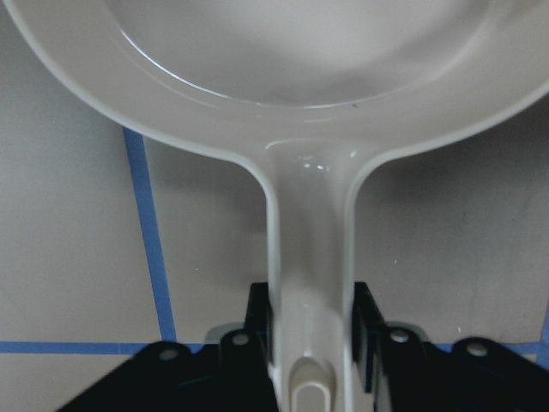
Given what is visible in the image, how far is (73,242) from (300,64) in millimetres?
164

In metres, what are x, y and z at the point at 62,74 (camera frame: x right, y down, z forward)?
(-0.070, -0.042, 0.128)

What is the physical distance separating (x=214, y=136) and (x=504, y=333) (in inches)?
8.43

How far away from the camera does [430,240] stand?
223 mm

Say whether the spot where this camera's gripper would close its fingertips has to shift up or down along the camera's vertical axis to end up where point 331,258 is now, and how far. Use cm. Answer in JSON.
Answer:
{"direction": "up", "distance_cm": 1.9}

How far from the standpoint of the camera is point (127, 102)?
0.472 ft

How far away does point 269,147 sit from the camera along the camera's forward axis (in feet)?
0.488

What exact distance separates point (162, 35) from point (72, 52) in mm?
45

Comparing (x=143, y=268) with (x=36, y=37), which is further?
(x=143, y=268)

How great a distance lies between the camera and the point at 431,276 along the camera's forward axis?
231mm

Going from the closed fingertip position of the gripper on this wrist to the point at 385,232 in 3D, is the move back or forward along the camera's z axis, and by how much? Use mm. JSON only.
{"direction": "forward", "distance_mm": 63}

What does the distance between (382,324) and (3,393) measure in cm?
29.3

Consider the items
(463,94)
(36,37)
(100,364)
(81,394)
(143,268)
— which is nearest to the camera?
(81,394)

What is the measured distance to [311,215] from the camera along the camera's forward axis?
0.485ft

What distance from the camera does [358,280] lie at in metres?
0.235

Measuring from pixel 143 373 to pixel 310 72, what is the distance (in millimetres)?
137

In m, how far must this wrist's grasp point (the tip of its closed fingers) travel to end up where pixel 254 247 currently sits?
0.076

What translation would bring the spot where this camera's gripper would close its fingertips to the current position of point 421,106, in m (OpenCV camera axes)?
(0.045, -0.079, 0.003)

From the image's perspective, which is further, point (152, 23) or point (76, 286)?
point (76, 286)

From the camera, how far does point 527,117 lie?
0.197 metres

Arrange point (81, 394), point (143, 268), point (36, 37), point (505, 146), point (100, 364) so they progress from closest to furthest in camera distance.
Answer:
point (81, 394)
point (36, 37)
point (505, 146)
point (143, 268)
point (100, 364)

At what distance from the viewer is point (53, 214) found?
226mm

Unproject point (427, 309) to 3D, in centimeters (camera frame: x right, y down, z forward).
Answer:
(8.7, 6.3, 24.0)

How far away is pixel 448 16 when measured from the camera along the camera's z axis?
0.550ft

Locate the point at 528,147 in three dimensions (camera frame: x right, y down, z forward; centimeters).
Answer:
(12.5, -2.9, 20.2)

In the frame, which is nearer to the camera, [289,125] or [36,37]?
[36,37]

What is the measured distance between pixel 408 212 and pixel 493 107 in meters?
0.091
